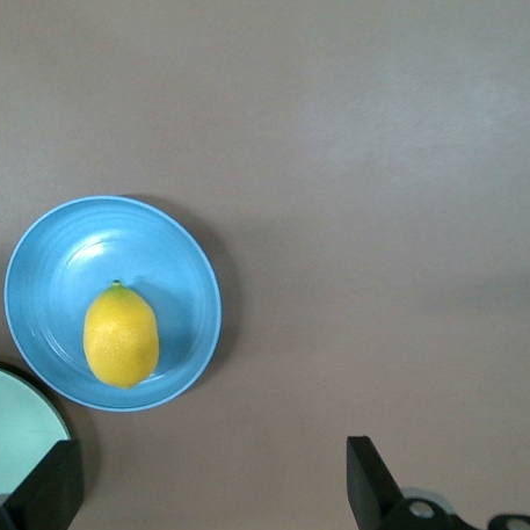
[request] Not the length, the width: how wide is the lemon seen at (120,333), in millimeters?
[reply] 59 millimeters
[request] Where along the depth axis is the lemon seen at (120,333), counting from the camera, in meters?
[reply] 0.361 meters
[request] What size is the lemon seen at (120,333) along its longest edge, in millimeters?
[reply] 87 millimeters
